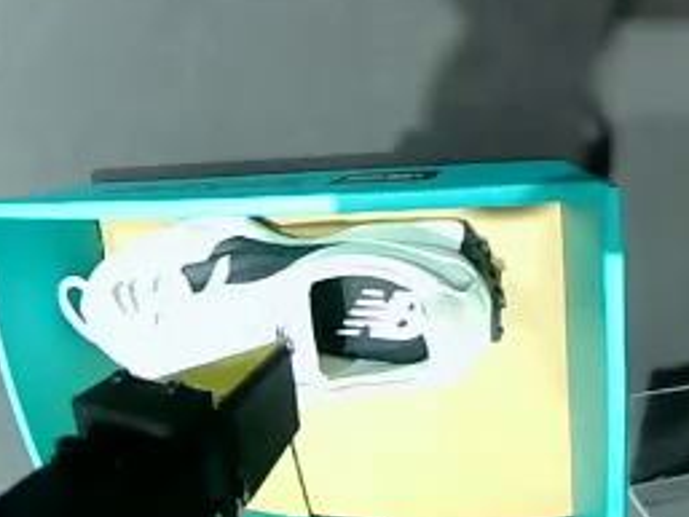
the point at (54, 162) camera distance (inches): 17.6
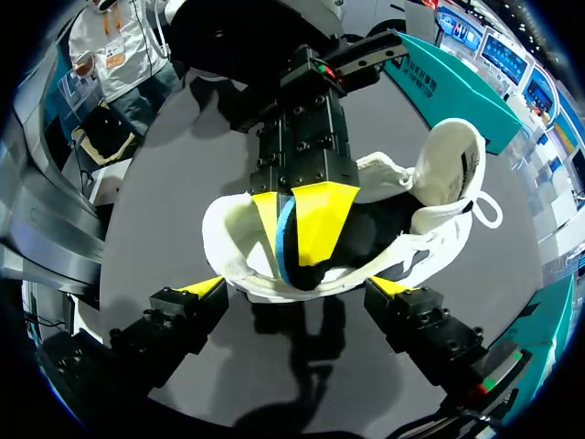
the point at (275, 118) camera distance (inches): 4.1
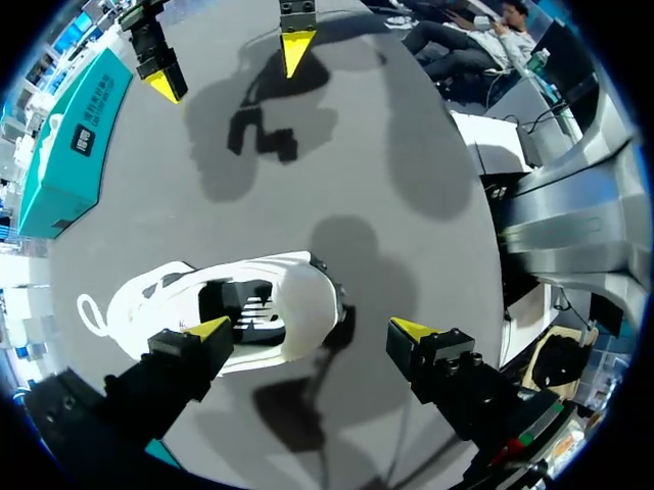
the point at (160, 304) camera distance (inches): 4.8
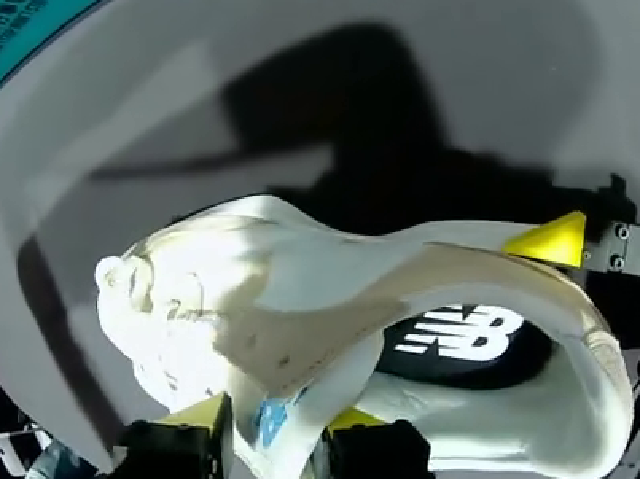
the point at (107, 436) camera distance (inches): 12.3
